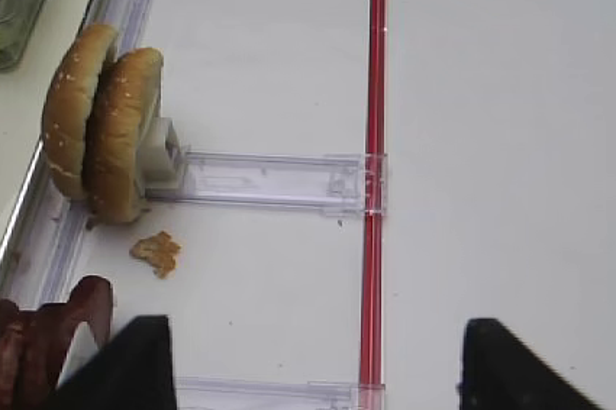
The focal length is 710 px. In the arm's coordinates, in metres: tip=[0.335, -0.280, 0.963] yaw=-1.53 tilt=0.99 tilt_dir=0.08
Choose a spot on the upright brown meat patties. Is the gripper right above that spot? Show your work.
Upright brown meat patties: at (15, 352)
Spot straight below the gripper: below the image
Gap right in the image: about -0.128 m
Gap up in the image: about 0.064 m
Image right, in the arm's axes = (cos(yaw), sin(yaw)) = (cos(-1.53), sin(-1.53)) = (0.041, -0.999)
Image up, in the arm's axes = (-sin(yaw), cos(yaw)) = (0.999, 0.041)
Move = gap right * image right + gap up * image up = -0.128 * (0.041, -0.999) + 0.064 * (0.999, 0.041) = (0.059, 0.130) m
Goal = tip + move = (0.335, -0.280) + (0.059, 0.130) = (0.394, -0.150) m
Length of the move = sqrt(0.059^2 + 0.130^2) = 0.143 m
Lined up (within 0.02 m)? 0.143 >= 0.02, so no
